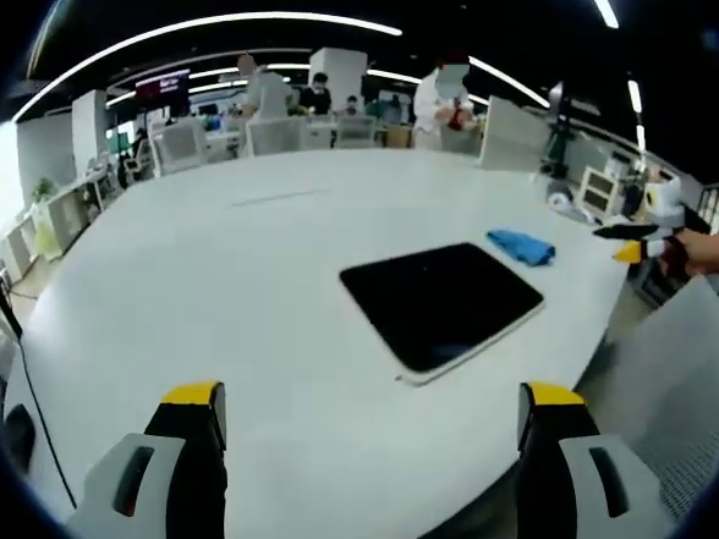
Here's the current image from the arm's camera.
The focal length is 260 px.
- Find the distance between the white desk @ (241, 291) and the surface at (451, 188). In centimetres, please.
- 62.1 centimeters
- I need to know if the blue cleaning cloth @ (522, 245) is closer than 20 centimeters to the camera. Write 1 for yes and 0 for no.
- 0
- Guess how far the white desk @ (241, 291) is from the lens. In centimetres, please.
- 27.2 centimeters
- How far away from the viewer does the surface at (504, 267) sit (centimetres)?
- 33.6 centimeters
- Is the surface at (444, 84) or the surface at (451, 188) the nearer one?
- the surface at (451, 188)
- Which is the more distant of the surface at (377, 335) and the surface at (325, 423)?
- the surface at (377, 335)
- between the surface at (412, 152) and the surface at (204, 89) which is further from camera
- the surface at (204, 89)
